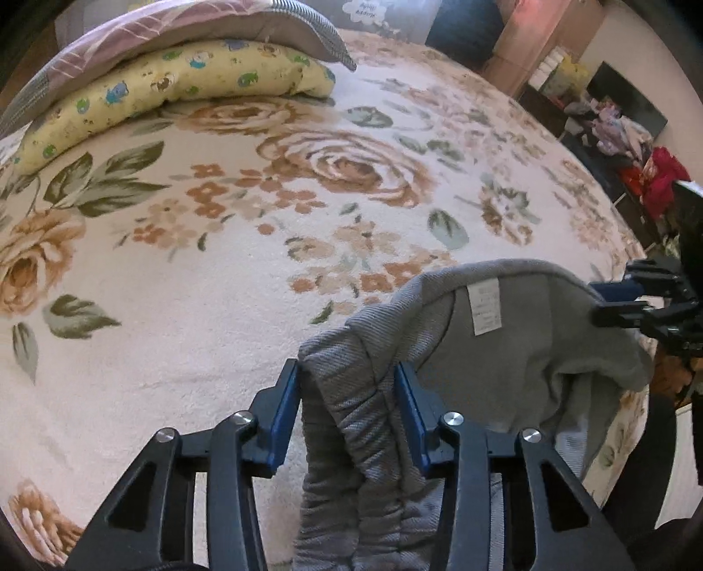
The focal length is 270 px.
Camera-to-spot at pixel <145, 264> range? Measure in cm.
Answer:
15 centimeters
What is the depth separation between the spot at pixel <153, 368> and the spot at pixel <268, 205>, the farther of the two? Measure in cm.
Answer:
8 centimeters
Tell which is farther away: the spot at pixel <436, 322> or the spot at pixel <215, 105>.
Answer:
the spot at pixel <215, 105>
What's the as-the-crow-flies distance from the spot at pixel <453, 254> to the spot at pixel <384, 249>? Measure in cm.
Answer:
7 centimeters
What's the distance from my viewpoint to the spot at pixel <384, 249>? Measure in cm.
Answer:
21 centimeters
